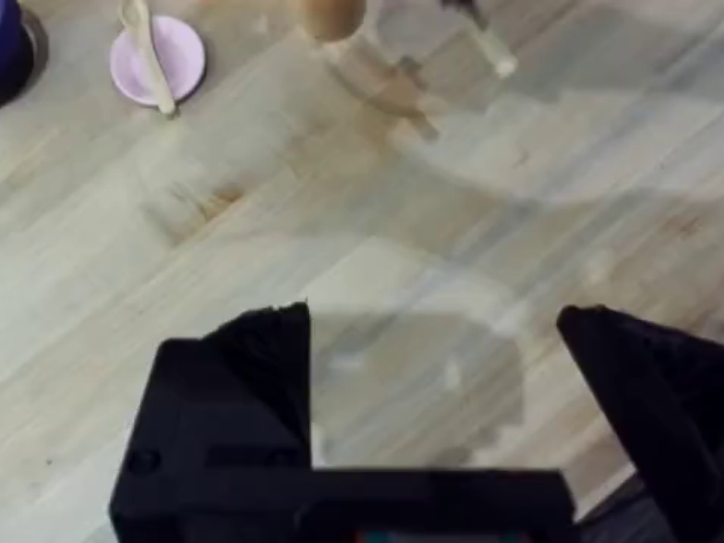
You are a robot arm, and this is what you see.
Roughly how far is the spoon located at [147, 44] from the spot at pixel [433, 288] in the actual scene (cm)? Reply in plain English.
Straight line: 31.0 cm.
What's the camera's distance to the spoon located at [147, 44] (cm)? Reply in plain English.
Roughly 44.4 cm.
What is the distance between the camera and the spot at pixel [468, 172] (cm)? Reply in plain English.
The spot at pixel [468, 172] sits about 46.0 cm away.
What's the as-the-crow-flies distance from the spot at pixel [98, 403] to the pink plate located at [183, 61] (cm)? Reply in plain English.
Just about 28.8 cm.
How far are the spot at pixel [635, 222] and the spot at pixel [611, 198] from each other (cm)? Reply in plain English.
They're about 2.7 cm apart.
How far does the spot at pixel [611, 198] lie from the point of view of this shot (cm)? Reply in plain English.
Depth: 46.5 cm.
What's the depth of the pink plate located at [183, 61] in this frame (cm)? Reply in plain English.
Estimated at 45.1 cm.
